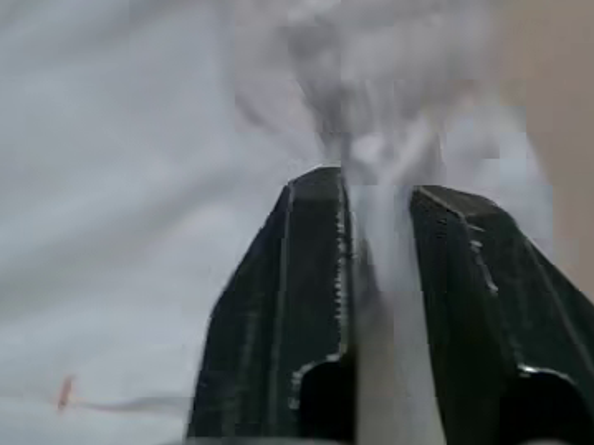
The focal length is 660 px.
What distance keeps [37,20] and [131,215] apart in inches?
3.81

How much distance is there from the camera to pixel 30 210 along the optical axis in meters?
0.197

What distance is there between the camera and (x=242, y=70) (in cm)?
20.9

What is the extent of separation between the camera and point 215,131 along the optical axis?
0.672 ft

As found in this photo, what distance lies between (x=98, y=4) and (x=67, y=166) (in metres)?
0.071

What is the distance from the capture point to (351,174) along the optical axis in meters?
0.097

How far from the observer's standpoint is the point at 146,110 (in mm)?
216

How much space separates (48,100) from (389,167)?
0.527 feet

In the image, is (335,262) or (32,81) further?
(32,81)

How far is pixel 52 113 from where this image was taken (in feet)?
0.712

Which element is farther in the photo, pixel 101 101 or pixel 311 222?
pixel 101 101

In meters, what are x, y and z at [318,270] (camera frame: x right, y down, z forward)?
(0.002, 0.005, 0.068)

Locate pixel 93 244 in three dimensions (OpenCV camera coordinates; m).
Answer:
(-0.057, 0.006, 0.189)

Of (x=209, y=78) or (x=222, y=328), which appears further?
(x=209, y=78)

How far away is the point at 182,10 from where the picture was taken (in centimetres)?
23.2

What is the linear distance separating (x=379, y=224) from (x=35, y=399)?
11.5 centimetres

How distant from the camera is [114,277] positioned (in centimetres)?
18.4

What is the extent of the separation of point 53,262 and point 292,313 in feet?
0.459

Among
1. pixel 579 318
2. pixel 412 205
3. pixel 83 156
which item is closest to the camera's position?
pixel 579 318

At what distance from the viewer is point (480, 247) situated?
7.1cm

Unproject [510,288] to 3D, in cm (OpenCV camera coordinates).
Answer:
(2.2, 0.7, 6.6)

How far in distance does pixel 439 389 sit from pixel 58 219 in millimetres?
148

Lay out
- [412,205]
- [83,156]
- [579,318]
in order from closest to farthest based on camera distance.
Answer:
[579,318], [412,205], [83,156]
